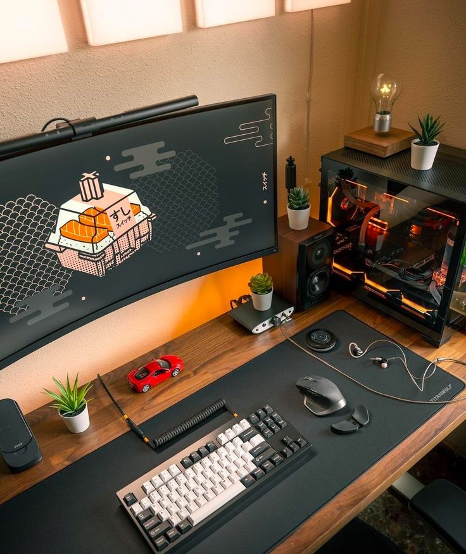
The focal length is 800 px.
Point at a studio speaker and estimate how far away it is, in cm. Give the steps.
Pixel: (302, 263)
Endpoints: (297, 310), (311, 218)
Apparent span = √((311 − 297)² + (310 − 218)²) = 93 px
True span ≈ 20.3 cm
Distance from the camera = focal length × true span ÷ apparent span = 800 × 20.3 ÷ 93 = 174.6 cm
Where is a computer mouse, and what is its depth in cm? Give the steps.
Pixel: (320, 395)
Endpoints: (297, 380), (340, 408)
Apparent span = √((340 − 297)² + (408 − 380)²) = 51 px
True span ≈ 9.8 cm
Distance from the camera = focal length × true span ÷ apparent span = 800 × 9.8 ÷ 51 = 153.7 cm
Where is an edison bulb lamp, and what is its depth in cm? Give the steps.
Pixel: (384, 100)
Endpoints: (381, 132), (385, 73)
Apparent span = √((385 − 381)² + (132 − 73)²) = 59 px
True span ≈ 12.8 cm
Distance from the camera = focal length × true span ÷ apparent span = 800 × 12.8 ÷ 59 = 173.6 cm
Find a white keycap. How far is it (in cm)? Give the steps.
Pixel: (216, 503)
Endpoints: (189, 522), (242, 484)
Apparent span = √((242 − 189)² + (522 − 484)²) = 65 px
True span ≈ 11.0 cm
Distance from the camera = focal length × true span ÷ apparent span = 800 × 11.0 ÷ 65 = 135.4 cm
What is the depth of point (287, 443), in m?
1.432
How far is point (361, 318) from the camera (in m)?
1.740
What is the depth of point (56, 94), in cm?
142.2
